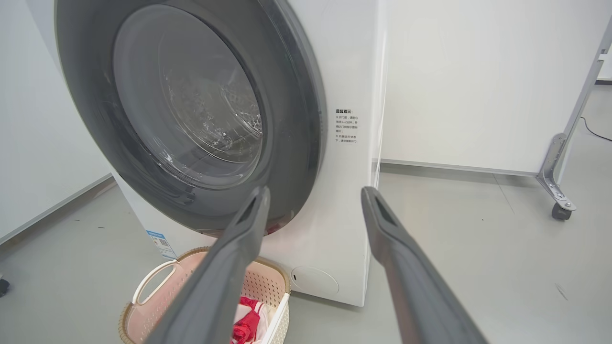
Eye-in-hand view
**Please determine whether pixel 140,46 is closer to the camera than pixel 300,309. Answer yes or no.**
yes

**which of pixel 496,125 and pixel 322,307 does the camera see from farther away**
pixel 496,125

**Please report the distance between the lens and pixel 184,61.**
35.6 cm

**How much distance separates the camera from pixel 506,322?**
49.3 cm

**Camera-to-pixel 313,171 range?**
32.4 cm

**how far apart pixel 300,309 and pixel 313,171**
39.8 cm

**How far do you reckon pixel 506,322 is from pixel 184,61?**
80.6 cm

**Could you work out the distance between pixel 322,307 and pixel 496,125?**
81.7 cm

